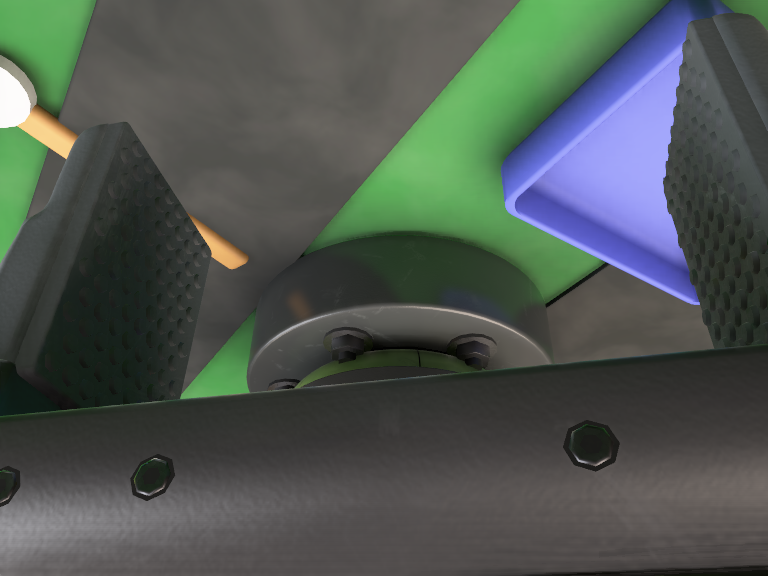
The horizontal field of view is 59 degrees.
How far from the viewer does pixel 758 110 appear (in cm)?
9.1

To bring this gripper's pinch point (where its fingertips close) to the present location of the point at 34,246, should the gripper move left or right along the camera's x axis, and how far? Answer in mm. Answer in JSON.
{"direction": "left", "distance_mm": 58}

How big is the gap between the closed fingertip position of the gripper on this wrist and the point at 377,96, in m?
0.16

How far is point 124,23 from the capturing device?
257mm

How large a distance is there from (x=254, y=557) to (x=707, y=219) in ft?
0.27

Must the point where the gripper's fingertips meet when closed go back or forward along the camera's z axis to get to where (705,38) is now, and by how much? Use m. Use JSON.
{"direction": "back", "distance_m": 0.027}

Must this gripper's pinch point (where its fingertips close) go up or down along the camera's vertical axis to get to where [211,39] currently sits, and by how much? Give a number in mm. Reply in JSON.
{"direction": "up", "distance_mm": 71}

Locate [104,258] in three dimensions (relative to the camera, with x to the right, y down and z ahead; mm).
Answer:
(-45, -5, 110)

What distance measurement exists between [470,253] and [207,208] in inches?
5.31

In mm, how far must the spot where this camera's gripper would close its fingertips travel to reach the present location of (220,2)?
159

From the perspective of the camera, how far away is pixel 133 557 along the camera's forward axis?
6.5cm

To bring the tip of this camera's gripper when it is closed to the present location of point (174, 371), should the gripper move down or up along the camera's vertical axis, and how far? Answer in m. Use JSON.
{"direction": "down", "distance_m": 0.041}

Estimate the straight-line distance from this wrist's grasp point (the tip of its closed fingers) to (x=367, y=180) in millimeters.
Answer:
199

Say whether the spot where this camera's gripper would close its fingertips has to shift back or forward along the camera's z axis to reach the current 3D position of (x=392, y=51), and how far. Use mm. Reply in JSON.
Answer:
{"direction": "forward", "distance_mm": 136}

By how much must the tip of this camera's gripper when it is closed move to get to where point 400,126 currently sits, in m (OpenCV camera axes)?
(0.003, -0.045, 0.166)

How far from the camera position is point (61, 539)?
0.07 metres

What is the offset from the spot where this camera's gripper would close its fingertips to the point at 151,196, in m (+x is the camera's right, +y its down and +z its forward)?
(-0.048, 0.008, -0.001)

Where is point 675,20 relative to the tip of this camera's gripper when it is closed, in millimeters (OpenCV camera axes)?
(98, -69, 112)

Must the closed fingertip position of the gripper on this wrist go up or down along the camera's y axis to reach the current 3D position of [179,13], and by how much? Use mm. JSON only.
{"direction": "up", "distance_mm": 77}
